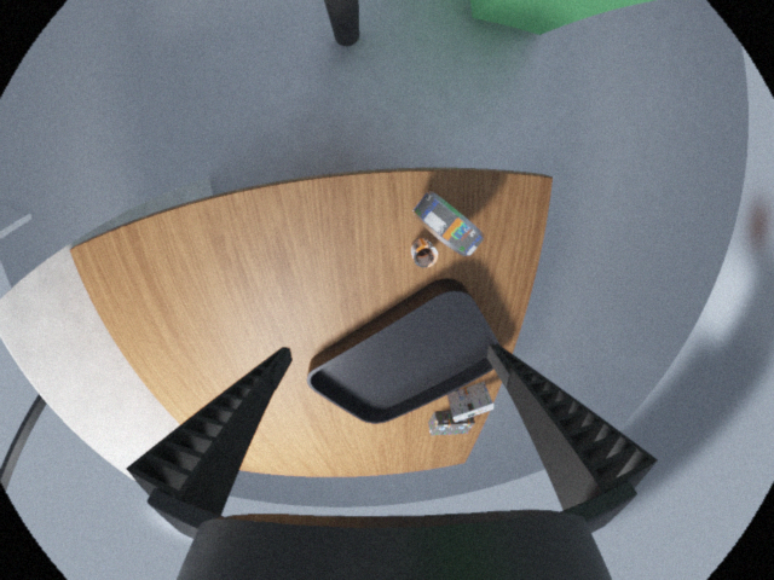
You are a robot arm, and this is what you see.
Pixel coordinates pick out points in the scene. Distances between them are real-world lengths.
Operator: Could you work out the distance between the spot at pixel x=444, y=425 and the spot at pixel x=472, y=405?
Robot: 99 millimeters
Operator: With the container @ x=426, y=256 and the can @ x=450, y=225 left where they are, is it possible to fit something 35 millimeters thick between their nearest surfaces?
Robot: No
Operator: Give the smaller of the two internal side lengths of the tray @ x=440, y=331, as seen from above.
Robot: 205 millimeters
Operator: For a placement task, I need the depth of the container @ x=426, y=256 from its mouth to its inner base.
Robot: 25 millimeters
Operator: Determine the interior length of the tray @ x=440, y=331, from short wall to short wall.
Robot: 303 millimeters
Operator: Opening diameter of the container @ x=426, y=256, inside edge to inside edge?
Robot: 25 millimeters
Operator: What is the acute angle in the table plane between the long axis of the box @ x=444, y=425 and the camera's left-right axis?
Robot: 11°
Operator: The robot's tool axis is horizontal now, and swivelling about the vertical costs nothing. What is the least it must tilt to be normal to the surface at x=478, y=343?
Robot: 90°
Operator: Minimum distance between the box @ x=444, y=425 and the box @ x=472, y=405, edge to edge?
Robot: 49 millimeters
